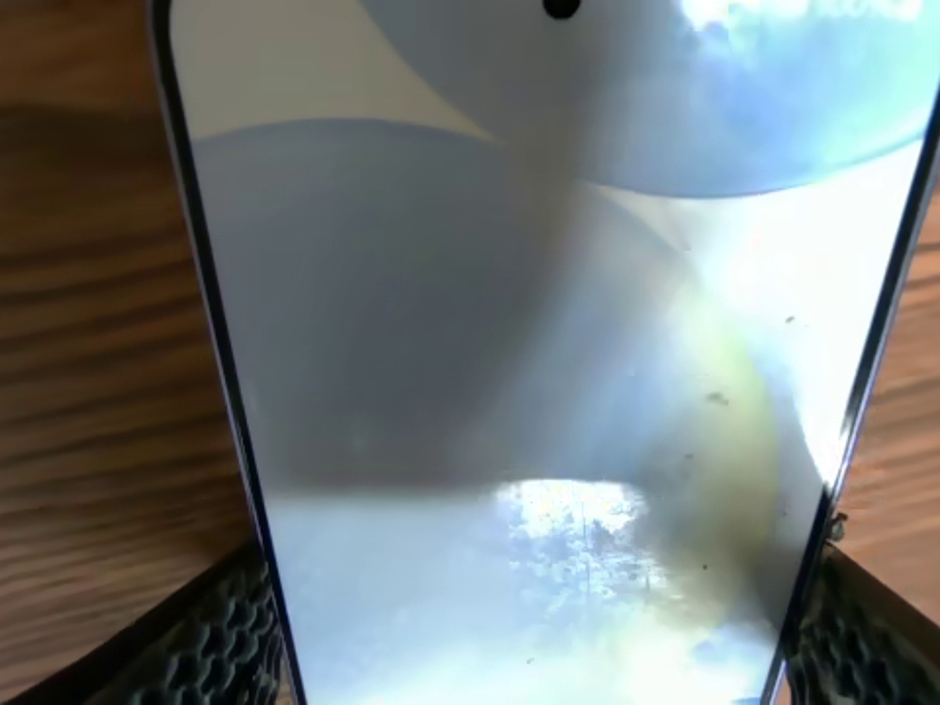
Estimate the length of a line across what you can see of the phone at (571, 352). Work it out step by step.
Physical size ≈ 7.6 cm
Edges: (218, 352), (882, 352)
Apparent size = 882 - 218 = 664 px
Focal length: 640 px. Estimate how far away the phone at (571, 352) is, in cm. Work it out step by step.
Depth = focal length * physical size / apparent size = 640 * 7.6 / 664 = 7.3 cm
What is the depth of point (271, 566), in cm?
8.6
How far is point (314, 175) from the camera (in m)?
0.065
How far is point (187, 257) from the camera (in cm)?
7.5
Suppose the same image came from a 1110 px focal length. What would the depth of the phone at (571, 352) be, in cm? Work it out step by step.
Depth = focal length * physical size / apparent size = 1110 * 7.6 / 664 = 12.7 cm
